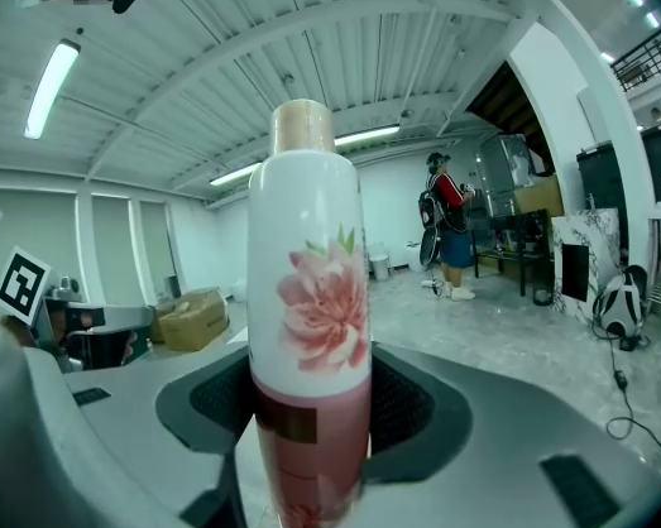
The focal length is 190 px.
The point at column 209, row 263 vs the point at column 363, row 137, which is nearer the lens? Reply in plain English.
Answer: The point at column 363, row 137.
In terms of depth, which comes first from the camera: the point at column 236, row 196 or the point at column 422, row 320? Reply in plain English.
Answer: I'd say the point at column 422, row 320.
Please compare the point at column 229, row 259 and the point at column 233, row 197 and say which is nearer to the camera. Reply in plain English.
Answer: That's the point at column 233, row 197.
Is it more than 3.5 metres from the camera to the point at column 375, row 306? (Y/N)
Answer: N
